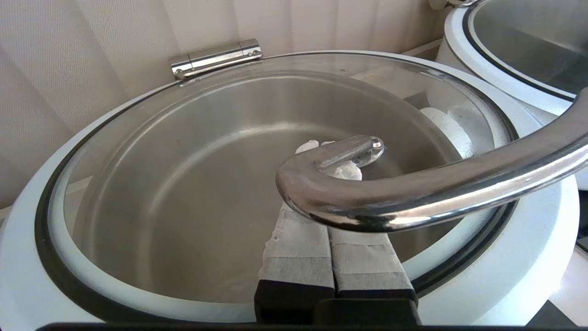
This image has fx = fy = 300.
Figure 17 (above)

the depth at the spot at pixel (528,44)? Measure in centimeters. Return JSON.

{"result_cm": 46.1}

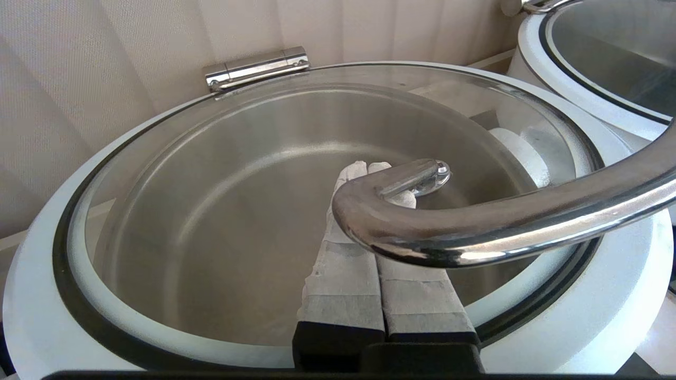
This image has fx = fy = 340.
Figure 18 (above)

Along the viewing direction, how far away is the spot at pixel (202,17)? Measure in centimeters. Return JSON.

{"result_cm": 33.4}

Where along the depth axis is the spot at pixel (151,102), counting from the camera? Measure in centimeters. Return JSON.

{"result_cm": 36.5}

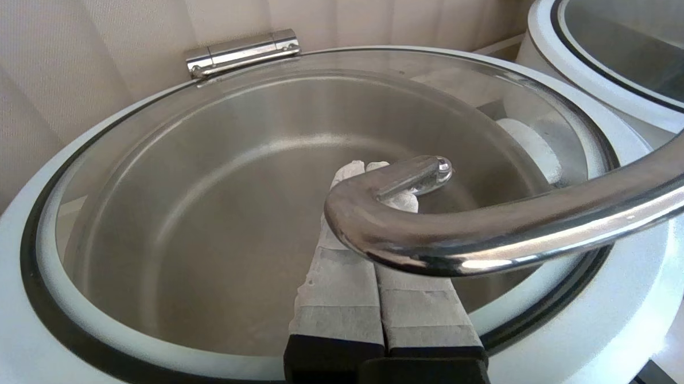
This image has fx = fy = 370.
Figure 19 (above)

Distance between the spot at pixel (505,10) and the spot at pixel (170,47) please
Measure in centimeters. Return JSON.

{"result_cm": 44.2}

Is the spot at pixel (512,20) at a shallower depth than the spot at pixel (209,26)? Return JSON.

{"result": false}

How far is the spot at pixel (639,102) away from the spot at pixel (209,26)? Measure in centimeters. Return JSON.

{"result_cm": 39.0}

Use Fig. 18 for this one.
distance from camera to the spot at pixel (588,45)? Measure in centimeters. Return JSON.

{"result_cm": 46.0}

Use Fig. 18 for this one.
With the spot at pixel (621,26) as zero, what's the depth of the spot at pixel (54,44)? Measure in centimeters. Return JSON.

{"result_cm": -16.6}

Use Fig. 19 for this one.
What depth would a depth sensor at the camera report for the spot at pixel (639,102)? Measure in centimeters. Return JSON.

{"result_cm": 32.0}

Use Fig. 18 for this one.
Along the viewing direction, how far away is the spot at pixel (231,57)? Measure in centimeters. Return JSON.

{"result_cm": 37.3}

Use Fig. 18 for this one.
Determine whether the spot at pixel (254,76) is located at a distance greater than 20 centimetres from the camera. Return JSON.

{"result": true}

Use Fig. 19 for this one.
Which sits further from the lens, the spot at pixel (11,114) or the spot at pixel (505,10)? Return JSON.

{"result": "spot at pixel (505,10)"}

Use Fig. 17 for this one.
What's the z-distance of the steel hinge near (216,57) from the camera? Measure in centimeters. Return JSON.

{"result_cm": 36.9}

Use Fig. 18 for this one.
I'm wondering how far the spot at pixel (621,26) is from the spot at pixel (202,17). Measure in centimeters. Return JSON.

{"result_cm": 53.8}

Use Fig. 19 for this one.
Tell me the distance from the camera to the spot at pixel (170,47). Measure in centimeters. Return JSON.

{"result_cm": 35.3}

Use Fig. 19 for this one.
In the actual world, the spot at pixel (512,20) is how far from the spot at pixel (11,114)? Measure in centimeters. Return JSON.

{"result_cm": 61.1}

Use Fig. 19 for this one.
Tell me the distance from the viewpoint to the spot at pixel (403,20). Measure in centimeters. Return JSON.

{"result_cm": 45.5}

